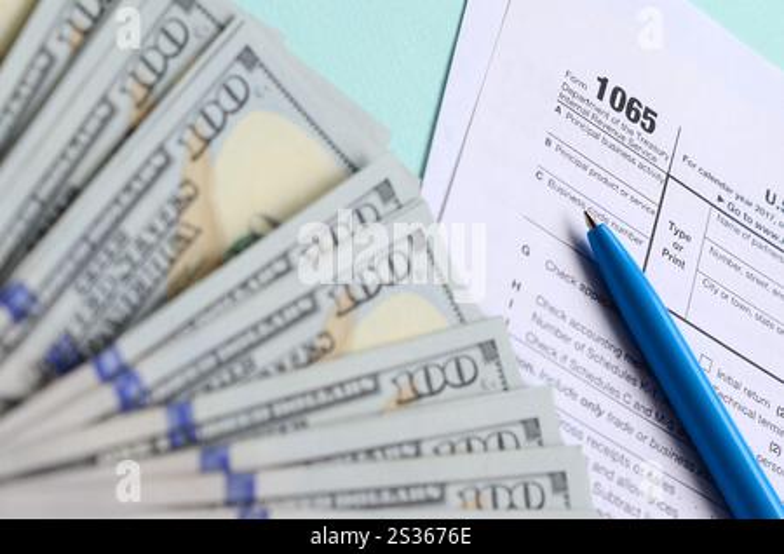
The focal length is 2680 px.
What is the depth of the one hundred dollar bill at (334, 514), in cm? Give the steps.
Opposite edges: (134, 514), (595, 514)
True size ≈ 10.6 cm
Size in the image = 595 − 134 = 461 px
Distance from the camera = focal length × true size ÷ size in the image = 2680 × 10.6 ÷ 461 = 61.6 cm
